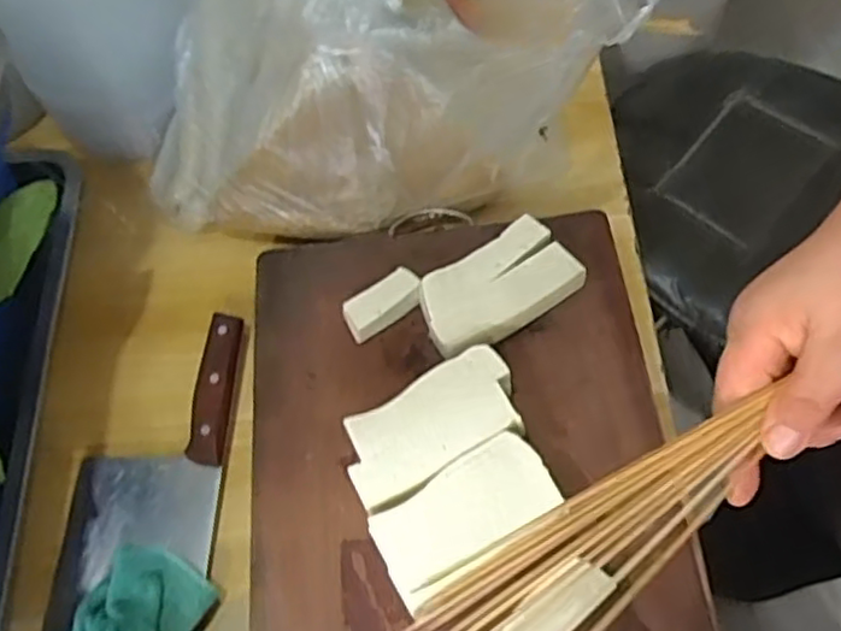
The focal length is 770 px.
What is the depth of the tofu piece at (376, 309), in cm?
60.3
